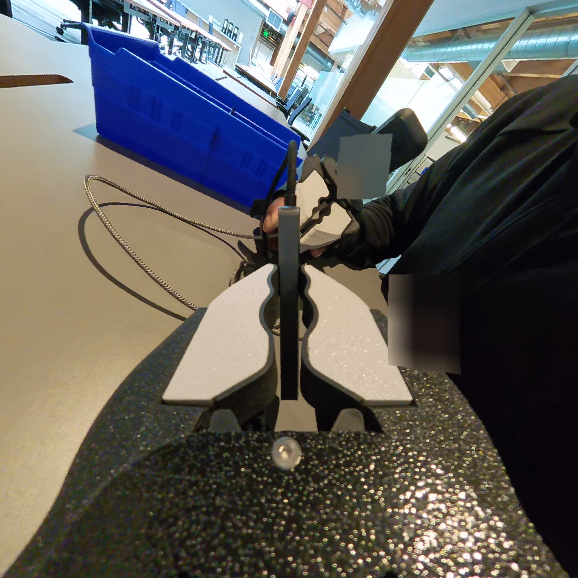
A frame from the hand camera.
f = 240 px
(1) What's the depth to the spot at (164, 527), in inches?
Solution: 1.6
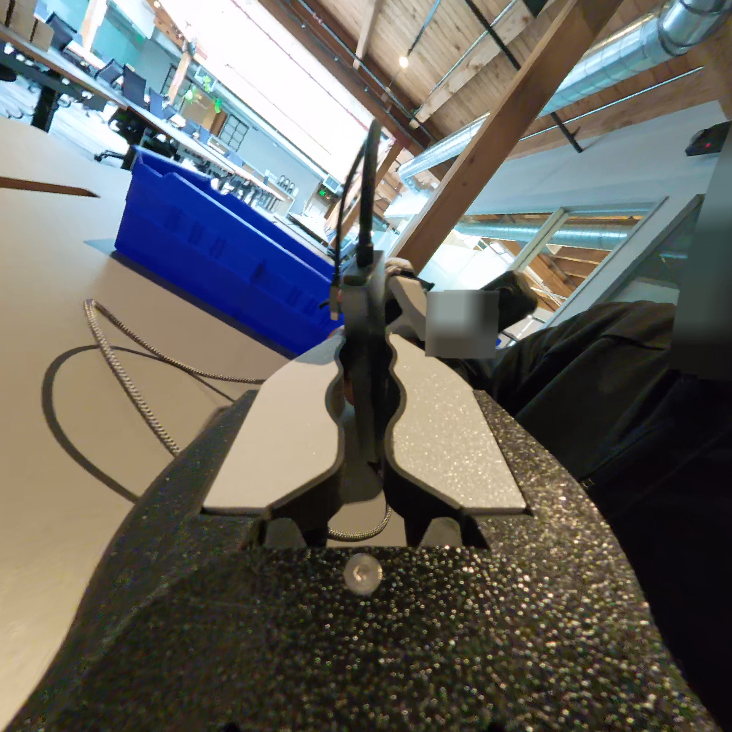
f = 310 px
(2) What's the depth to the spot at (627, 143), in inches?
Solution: 103.6
